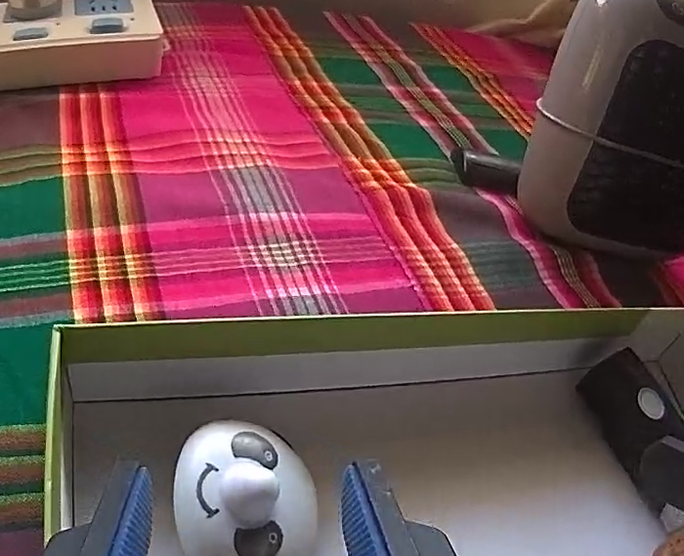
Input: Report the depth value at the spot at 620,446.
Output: About 7.5 inches
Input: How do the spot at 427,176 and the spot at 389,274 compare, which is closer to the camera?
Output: The spot at 389,274
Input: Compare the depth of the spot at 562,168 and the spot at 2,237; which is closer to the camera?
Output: The spot at 2,237
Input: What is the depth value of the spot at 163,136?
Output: About 10.3 inches
